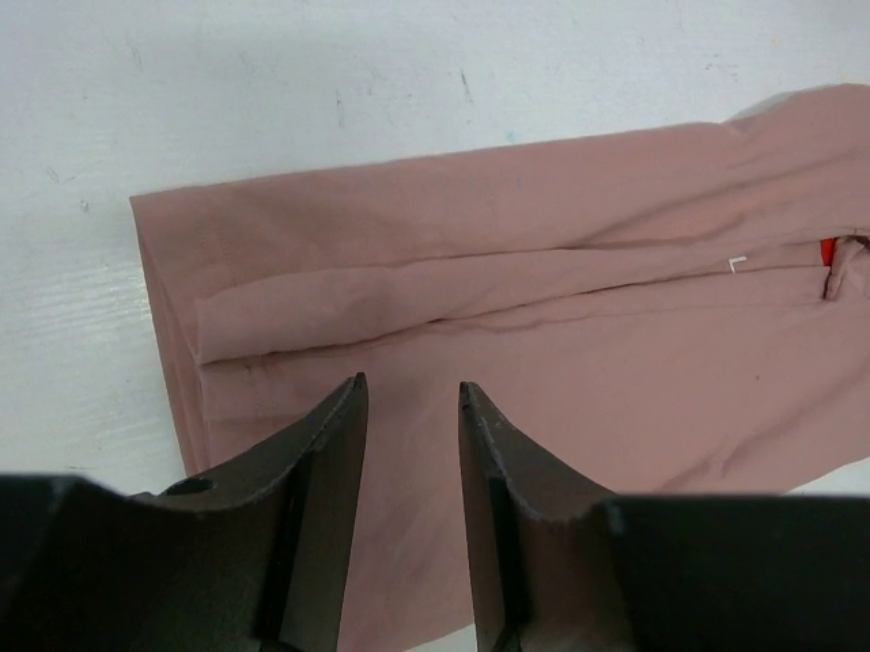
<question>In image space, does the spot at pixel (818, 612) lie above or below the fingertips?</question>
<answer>below</answer>
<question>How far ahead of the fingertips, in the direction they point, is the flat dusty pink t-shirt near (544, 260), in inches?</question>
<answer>4.5 inches</answer>
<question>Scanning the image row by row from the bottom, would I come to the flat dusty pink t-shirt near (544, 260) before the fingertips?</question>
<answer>no</answer>
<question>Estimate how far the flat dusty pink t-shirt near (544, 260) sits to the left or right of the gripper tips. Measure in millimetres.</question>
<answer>60 millimetres right</answer>
